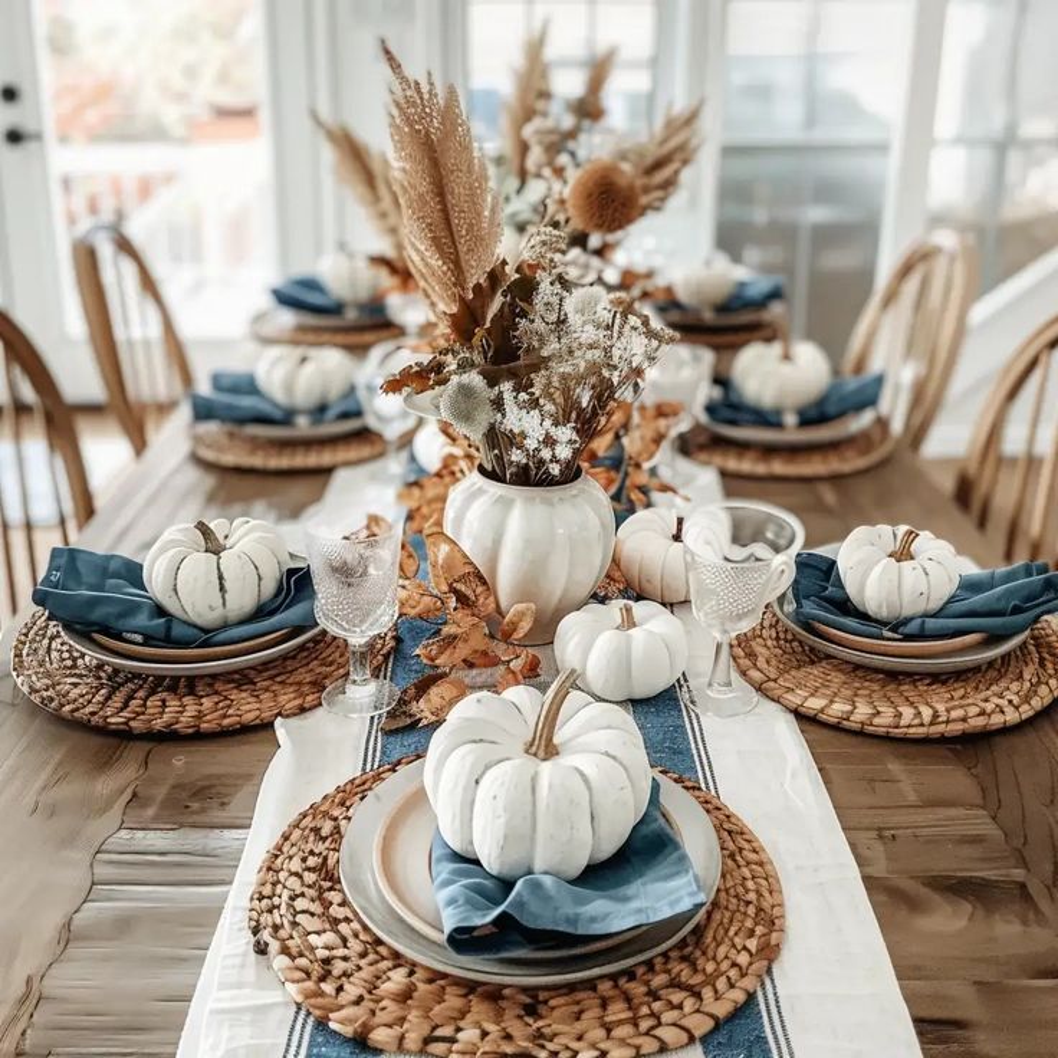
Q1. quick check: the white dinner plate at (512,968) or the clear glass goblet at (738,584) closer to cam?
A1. the white dinner plate

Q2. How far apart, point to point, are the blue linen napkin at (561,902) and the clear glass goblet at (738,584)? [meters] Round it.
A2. about 0.4 m

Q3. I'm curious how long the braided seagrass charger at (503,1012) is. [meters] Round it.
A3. about 0.3 m

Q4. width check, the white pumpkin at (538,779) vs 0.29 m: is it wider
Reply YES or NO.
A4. NO

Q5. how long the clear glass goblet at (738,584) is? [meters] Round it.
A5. about 0.2 m

